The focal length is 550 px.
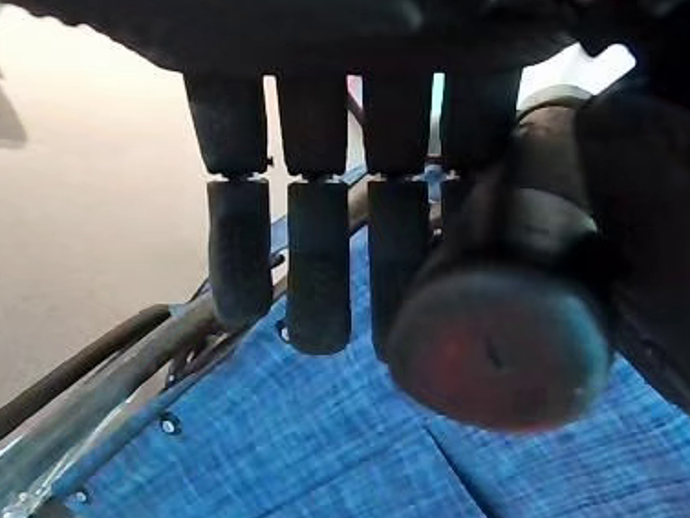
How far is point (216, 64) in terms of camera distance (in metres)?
0.081

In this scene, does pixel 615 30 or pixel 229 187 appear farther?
pixel 229 187

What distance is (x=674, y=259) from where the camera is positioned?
6.2 cm

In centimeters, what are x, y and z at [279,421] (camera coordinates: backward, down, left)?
(-25.5, 7.4, 3.0)

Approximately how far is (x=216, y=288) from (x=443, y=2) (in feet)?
0.307

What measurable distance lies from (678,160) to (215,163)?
0.096 metres

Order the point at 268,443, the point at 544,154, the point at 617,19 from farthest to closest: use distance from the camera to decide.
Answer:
the point at 268,443
the point at 544,154
the point at 617,19

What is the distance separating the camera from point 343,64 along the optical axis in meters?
0.081

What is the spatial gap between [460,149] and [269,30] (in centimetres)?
5.5

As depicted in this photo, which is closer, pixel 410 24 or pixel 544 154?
pixel 410 24

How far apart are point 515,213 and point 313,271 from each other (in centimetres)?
5.7

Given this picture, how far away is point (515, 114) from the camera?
4.25 inches

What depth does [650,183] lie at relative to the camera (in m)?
0.061

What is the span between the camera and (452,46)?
75mm

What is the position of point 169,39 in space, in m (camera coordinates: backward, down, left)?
(-0.072, -0.028, 0.022)

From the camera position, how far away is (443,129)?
11.4cm

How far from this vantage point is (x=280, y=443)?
0.257 m

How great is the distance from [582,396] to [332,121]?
7.0cm

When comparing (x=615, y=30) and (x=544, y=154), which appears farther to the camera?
(x=544, y=154)

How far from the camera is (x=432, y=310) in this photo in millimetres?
74

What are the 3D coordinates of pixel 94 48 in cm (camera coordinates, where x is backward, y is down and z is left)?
(-138.5, -51.2, 60.8)

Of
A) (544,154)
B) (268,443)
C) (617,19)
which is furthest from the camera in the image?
(268,443)
